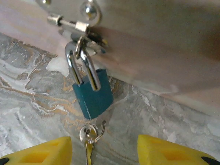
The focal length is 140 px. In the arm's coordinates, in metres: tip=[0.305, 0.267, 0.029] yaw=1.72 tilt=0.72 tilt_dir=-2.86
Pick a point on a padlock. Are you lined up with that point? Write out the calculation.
Padlock: at (92, 96)
Going straight down, the gripper lands at: (106, 141)
Error right in the image ≈ -0.005 m
Error up in the image ≈ 0.028 m
Image right, in the arm's axes = (cos(yaw), sin(yaw)) = (cos(1.72), sin(1.72)) = (-0.149, 0.989)
Image up, in the arm's axes = (-sin(yaw), cos(yaw)) = (-0.989, -0.149)
Move = error right · image right + error up · image up = -0.005 · (-0.149, 0.989) + 0.028 · (-0.989, -0.149) = (-0.027, -0.009) m
New position = tip + move = (0.305, 0.267) + (-0.027, -0.009) = (0.278, 0.258) m
Length of the move = √((-0.027)² + (-0.009)²) = 0.028 m
Lined up (within 0.02 m)? 0.028 ≥ 0.02, so no
